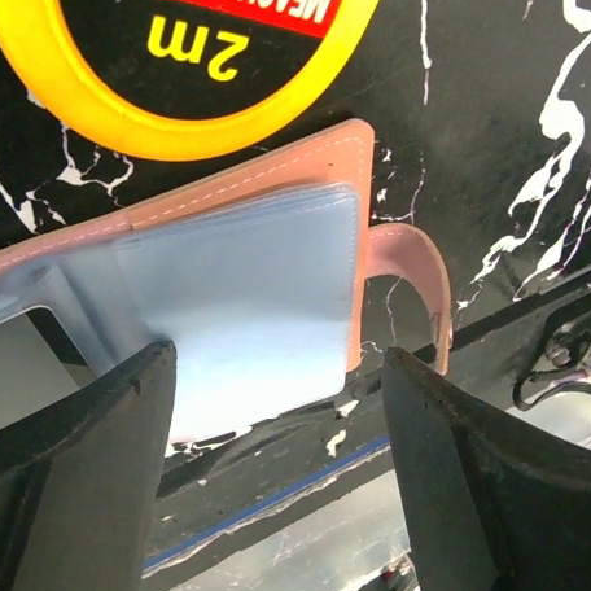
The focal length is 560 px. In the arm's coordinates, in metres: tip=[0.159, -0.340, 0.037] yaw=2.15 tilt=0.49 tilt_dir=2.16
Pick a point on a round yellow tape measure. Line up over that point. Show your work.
Round yellow tape measure: pixel (174, 62)
Going straight down, the gripper lands at: (265, 342)
Offset right in the image: about -0.016 m
Offset up in the image: about 0.087 m
Image right, in the arm's axes = (cos(yaw), sin(yaw)) = (cos(2.15), sin(2.15)) = (-0.547, 0.837)
Image up, in the arm's axes = (-sin(yaw), cos(yaw)) = (-0.837, -0.547)
Move = offset right * image right + offset up * image up = -0.016 * (-0.547, 0.837) + 0.087 * (-0.837, -0.547) = (-0.064, -0.061) m
New position = tip + move = (0.159, -0.340) + (-0.064, -0.061) = (0.095, -0.401) m
Length of the move = sqrt((-0.064)^2 + (-0.061)^2) = 0.088 m
Lined up already (within 0.02 m)? 0.088 >= 0.02, so no
